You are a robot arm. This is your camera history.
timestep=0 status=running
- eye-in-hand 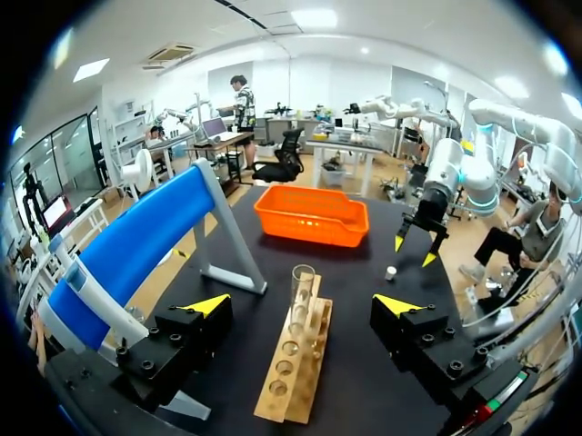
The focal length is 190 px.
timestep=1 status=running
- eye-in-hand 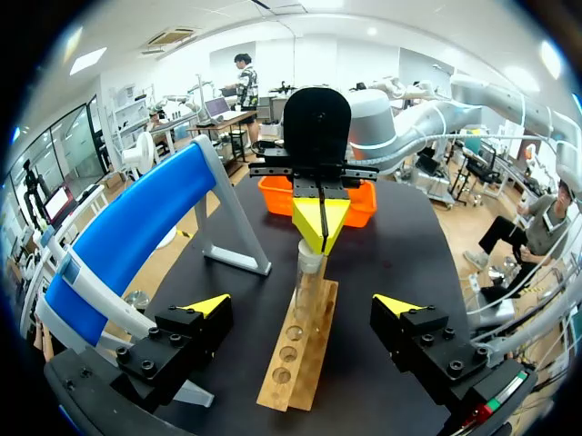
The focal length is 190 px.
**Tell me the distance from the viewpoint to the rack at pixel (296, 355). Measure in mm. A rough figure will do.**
The depth is 198 millimeters.

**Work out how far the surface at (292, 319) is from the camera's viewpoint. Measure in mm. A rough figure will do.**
The depth is 234 millimeters.

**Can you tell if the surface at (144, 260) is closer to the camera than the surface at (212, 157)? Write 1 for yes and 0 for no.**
1

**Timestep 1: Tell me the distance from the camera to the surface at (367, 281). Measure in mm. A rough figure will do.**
Its depth is about 370 millimeters.

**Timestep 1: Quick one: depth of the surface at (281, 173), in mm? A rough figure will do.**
About 192 millimeters from the camera.

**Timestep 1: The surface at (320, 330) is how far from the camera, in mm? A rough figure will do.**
Looks like 287 millimeters.

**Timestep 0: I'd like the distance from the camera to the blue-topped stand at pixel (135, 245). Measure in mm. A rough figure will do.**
The blue-topped stand at pixel (135, 245) sits about 145 millimeters away.

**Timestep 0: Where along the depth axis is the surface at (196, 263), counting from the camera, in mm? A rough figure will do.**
434 millimeters from the camera.

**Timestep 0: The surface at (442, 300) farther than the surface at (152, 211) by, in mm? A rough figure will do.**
About 180 millimeters.

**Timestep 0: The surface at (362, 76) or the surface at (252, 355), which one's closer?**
Closer: the surface at (252, 355)

